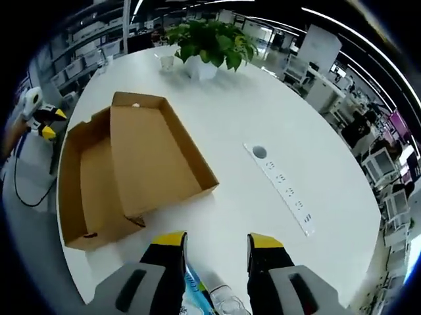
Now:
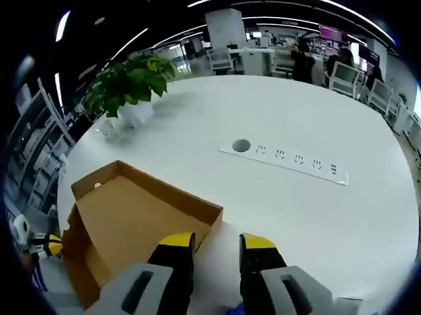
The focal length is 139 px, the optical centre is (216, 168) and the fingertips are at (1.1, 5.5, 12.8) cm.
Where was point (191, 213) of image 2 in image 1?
[195, 173]
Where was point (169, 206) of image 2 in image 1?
[183, 158]
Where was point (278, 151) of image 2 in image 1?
[280, 176]
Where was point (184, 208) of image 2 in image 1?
[193, 166]
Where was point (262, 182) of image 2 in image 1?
[255, 187]
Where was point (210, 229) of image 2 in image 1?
[200, 192]
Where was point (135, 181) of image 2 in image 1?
[168, 122]
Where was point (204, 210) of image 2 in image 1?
[205, 177]
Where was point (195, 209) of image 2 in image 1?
[200, 172]
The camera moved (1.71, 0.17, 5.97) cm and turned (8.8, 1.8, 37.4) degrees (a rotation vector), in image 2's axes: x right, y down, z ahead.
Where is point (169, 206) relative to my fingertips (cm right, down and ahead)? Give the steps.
Match in image 1: (183, 158)
Lens distortion: too large to triangulate
Estimated depth ≈ 22.1 cm
Right of the camera ≈ -8.0 cm
Down from the camera ≈ 6.5 cm
Offset = (right, down, depth) - fingertips = (-8.0, 6.5, 22.1) - (1.1, 5.5, 12.8) = (-9.1, 1.0, 9.3) cm
Is that point where the fingertips would close? no
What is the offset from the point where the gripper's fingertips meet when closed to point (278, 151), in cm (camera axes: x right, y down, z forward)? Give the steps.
Match in image 1: (280, 176)
Lens distortion: small
With the camera's turn undone = (280, 176) rotated by (-8.8, -1.8, -37.4) degrees = (273, 157)
Shift in y = 157 - 151 = 6 px, too small to triangulate
Estimated depth ≈ 27.4 cm
Right of the camera ≈ 13.2 cm
Down from the camera ≈ -3.5 cm
Offset = (right, down, depth) - fingertips = (13.2, -3.5, 27.4) - (1.1, 5.5, 12.8) = (12.1, -9.0, 14.6) cm
Is that point where the fingertips would close? no
